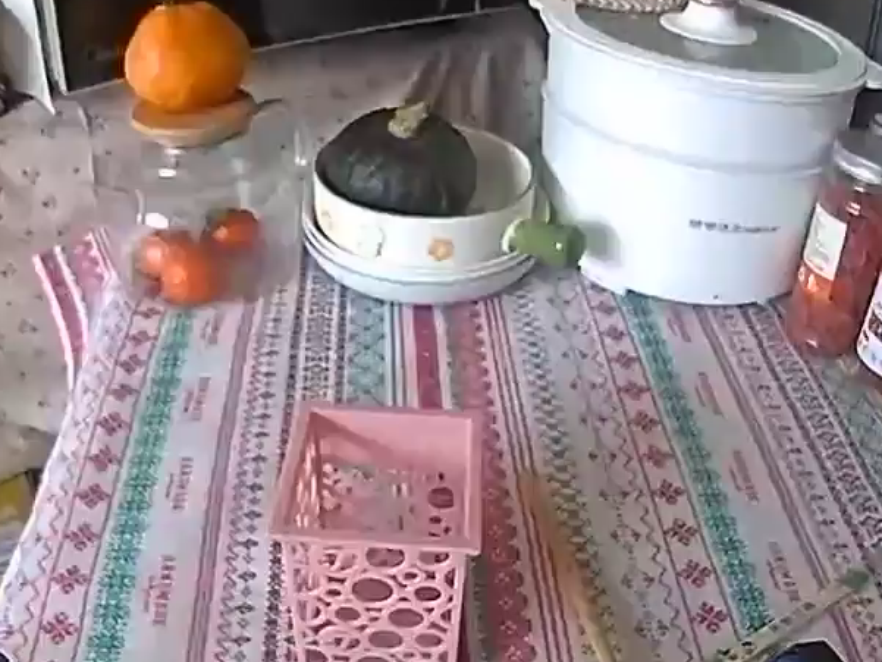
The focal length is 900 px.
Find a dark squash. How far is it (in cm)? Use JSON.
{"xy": [402, 160], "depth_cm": 57.8}
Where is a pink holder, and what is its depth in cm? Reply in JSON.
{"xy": [377, 492], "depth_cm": 40.5}
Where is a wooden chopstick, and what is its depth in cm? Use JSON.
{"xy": [533, 492], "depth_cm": 48.4}
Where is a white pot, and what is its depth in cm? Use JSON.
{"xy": [687, 128], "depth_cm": 52.5}
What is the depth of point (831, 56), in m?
0.56
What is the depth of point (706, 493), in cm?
48.4
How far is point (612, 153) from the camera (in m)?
0.57
